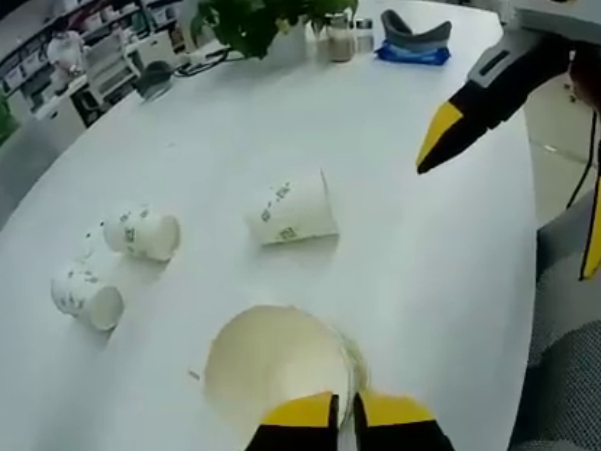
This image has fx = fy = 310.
the plant at (255, 2) distance from the white paper cup at (291, 212)	526 millimeters
sensor-to-plant at (255, 2) distance	465 millimeters
required jaw opening for the white paper cup at (291, 212)	59 millimeters
